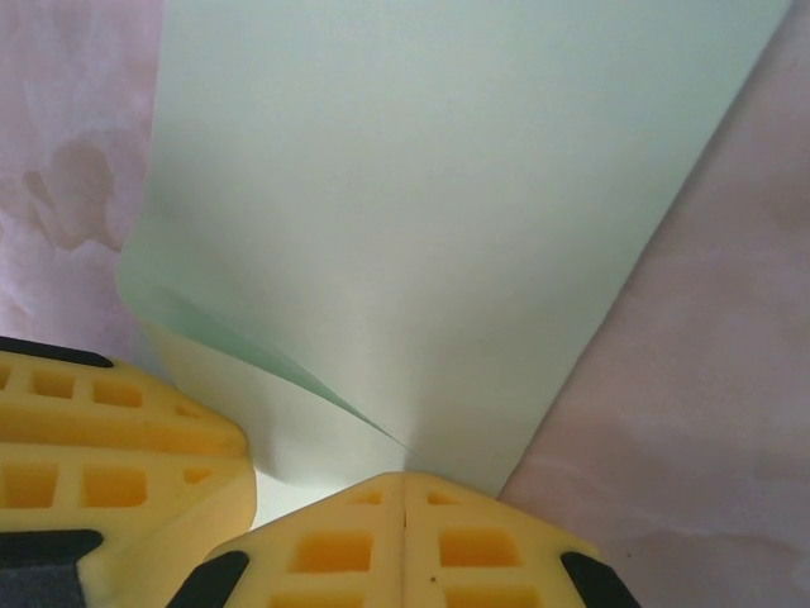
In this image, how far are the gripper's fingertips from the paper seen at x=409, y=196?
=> Roughly 2.2 inches.
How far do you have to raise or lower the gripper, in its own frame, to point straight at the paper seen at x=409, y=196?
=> Up 2.1 inches.
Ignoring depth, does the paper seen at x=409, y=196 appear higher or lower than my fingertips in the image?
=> Higher.
